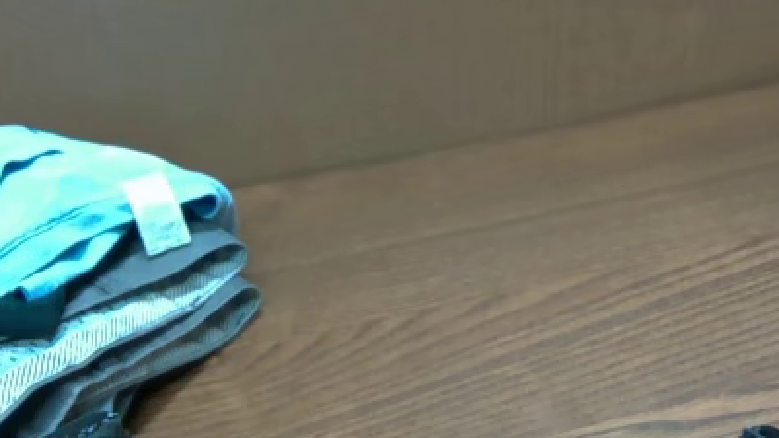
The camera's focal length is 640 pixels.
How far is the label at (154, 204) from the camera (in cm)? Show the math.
True span ~ 4.6 cm
Endpoints: (144, 177), (170, 248)
Span in the image = sqrt((170 - 144)**2 + (248 - 177)**2) = 76 px
Depth = focal length * true span / span in the image = 640 * 4.6 / 76 = 38.7 cm
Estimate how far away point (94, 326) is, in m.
0.32
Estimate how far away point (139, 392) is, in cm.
37.3
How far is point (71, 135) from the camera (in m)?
0.56
